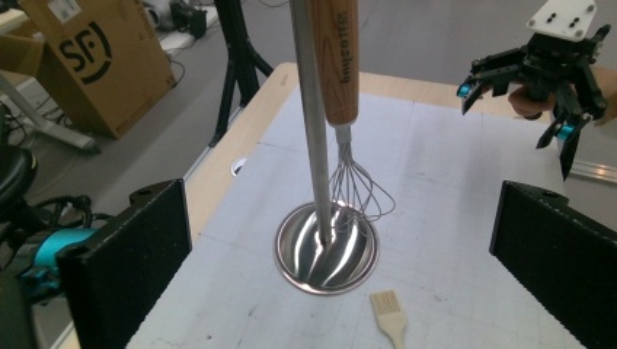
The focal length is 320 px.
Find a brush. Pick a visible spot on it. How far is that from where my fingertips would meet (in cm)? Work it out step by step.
Where the fingertips would meet: at (335, 195), depth ≈ 11.4 cm
Brush: at (390, 316), depth ≈ 37.4 cm
Forward = object depth - fingertip depth = 37.4 - 11.4 = 26.0 cm
Right of the fingertips ≈ 8.8 cm
Down from the fingertips ≈ 16.1 cm
Straight-line distance = √(forward² + right² + down²) = √(26.0² + 8.8² + 16.1²) = 31.8 cm
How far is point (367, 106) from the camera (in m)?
0.632
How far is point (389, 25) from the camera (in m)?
2.090
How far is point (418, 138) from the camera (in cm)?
56.5
